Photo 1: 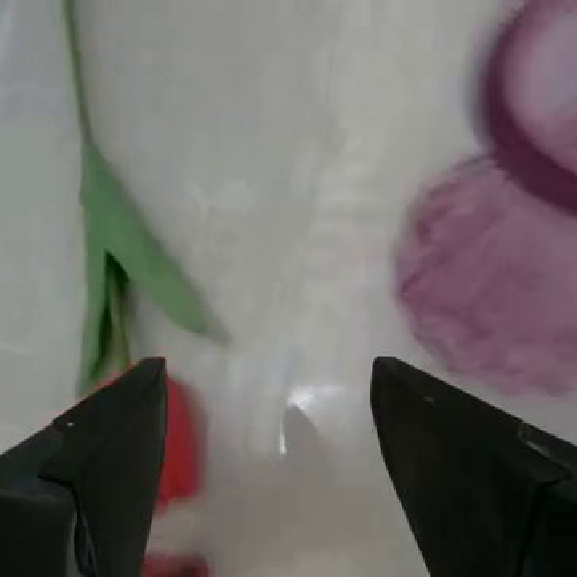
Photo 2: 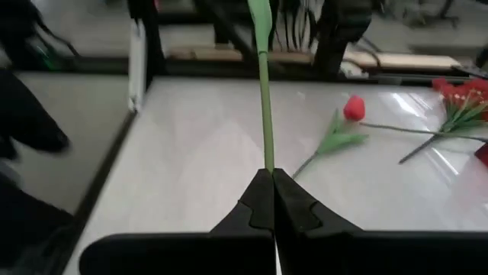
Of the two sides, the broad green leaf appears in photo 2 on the right.
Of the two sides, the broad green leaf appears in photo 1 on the left.
